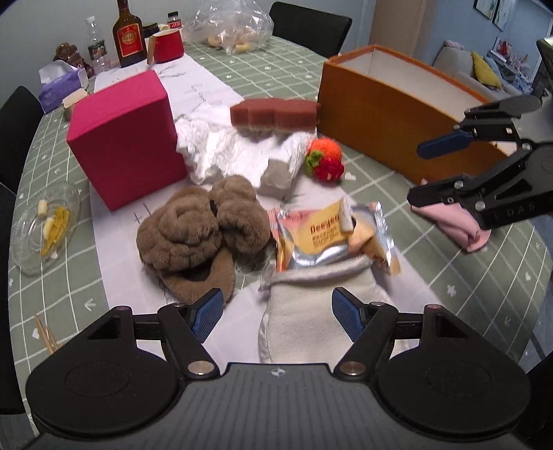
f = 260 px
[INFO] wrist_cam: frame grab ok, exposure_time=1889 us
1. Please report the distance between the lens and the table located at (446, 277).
About 9.7 inches
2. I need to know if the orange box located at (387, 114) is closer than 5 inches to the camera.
No
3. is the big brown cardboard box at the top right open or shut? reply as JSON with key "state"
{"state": "open"}
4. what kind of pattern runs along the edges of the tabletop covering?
It has rows of small dark pointed triangles along its edges.
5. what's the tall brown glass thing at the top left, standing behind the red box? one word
Bottle
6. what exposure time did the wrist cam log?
The wrist cam logged an exposure time of 1889 us.
